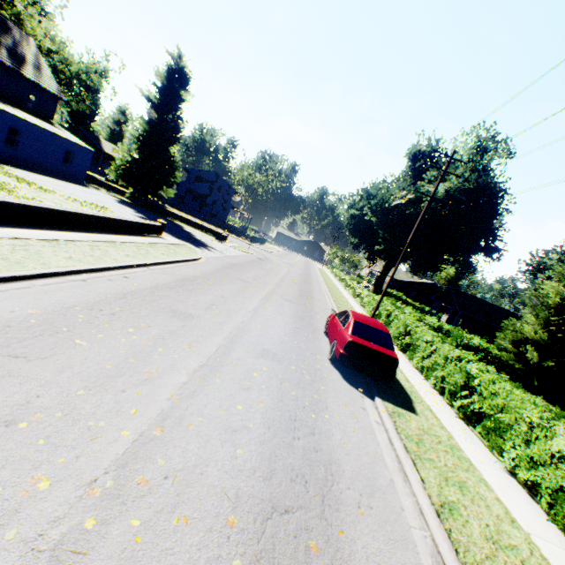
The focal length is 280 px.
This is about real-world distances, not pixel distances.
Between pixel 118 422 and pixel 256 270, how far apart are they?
17.7 meters

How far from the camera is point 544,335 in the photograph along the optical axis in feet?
65.3

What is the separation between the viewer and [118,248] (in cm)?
1116

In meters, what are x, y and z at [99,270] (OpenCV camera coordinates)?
(-5.45, -0.35, 8.41)

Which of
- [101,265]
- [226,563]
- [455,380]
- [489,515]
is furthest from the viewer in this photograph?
[455,380]

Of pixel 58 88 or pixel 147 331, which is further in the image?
pixel 58 88

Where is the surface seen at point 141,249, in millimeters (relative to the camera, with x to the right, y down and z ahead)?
(-6258, -1471, 12555)

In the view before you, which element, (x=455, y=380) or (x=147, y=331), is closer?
(x=147, y=331)

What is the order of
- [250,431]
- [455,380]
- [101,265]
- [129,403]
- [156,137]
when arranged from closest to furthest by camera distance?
[129,403], [250,431], [101,265], [455,380], [156,137]

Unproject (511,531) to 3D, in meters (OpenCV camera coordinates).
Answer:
(3.87, 4.20, 4.77)

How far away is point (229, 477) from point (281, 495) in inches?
28.7

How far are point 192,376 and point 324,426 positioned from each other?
9.05 ft

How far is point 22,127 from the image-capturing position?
861 inches

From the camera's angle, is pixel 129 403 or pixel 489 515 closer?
pixel 129 403

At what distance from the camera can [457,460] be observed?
20.7ft

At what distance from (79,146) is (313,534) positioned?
114ft

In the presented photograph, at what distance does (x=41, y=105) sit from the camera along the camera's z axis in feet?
89.2

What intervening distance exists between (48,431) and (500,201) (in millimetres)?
44427

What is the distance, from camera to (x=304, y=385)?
690 centimetres

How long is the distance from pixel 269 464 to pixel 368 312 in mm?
20274

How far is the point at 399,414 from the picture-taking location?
732 cm

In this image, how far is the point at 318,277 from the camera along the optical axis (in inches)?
1521

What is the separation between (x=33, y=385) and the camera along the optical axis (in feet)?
12.2
